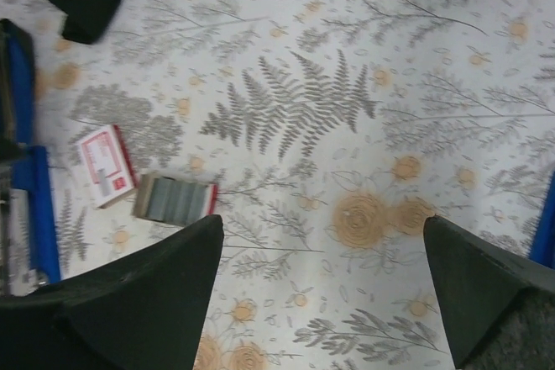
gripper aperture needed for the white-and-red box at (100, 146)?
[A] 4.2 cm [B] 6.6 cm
A
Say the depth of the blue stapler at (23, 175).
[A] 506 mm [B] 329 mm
B
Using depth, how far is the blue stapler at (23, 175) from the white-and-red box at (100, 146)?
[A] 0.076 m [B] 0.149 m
A
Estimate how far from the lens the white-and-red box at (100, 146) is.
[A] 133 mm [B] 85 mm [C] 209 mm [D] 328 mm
D
